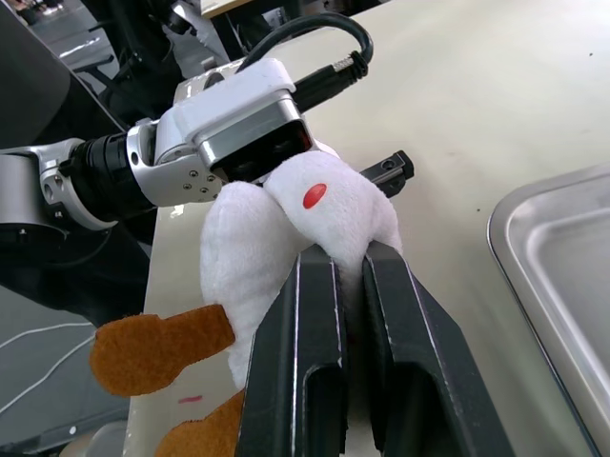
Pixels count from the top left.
How far back from the lens is the spot at pixel (289,280)? 8.0 cm
How far is the spot at pixel (277,116) from me, looking through this camera? 13.9 cm
need distance the spot at pixel (352,61) to the spot at pixel (497,317) 15.7 cm
Range to the spot at pixel (190,102)? 15.1 cm
Need depth of the spot at pixel (352,61) from the camera. 15.6 cm
Let me know the depth of the spot at pixel (497,317). 20.8 cm
Depth estimate for the spot at pixel (569,220), please. 22.6 cm
